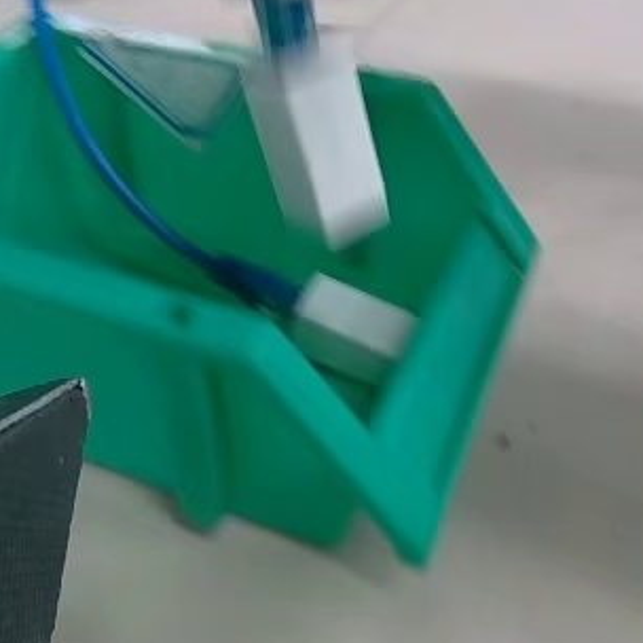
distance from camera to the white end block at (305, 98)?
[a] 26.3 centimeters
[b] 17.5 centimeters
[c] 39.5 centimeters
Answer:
[b] 17.5 centimeters
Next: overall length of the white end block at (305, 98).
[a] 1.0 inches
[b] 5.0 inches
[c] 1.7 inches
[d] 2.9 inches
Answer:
[c] 1.7 inches
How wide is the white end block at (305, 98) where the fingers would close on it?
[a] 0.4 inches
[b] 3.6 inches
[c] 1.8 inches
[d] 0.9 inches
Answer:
[d] 0.9 inches
